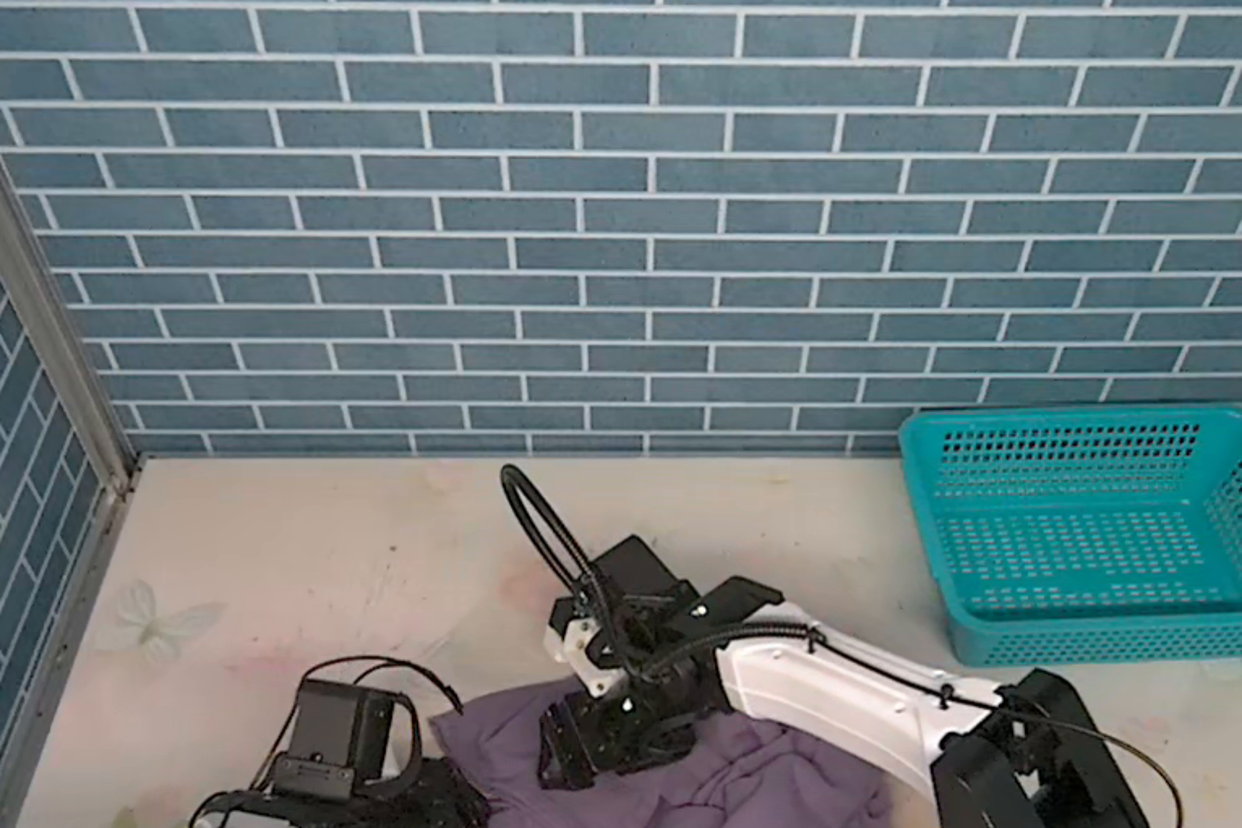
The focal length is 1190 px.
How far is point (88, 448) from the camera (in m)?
1.22
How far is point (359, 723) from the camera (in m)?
0.76
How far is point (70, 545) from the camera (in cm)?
119.4
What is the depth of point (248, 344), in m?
1.16
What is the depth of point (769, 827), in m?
0.88
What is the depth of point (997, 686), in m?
0.63
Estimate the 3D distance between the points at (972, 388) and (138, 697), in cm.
85.0
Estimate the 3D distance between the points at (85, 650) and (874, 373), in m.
0.80
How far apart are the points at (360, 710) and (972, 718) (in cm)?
37.5
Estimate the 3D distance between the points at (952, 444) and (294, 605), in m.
0.64
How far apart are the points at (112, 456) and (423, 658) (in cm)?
43.0
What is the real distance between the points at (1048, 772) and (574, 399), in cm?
69.5
